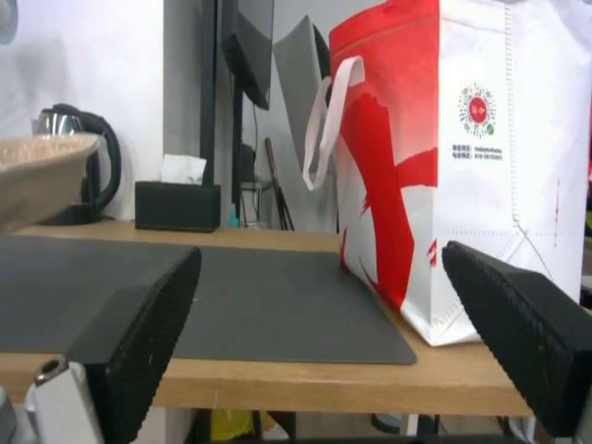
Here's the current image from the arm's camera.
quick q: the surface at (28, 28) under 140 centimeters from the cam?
yep
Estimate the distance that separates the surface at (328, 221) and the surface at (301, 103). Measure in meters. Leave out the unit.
1.272
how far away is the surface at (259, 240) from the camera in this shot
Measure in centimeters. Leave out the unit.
75.8
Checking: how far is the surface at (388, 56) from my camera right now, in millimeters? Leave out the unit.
321
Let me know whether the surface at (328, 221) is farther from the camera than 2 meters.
yep
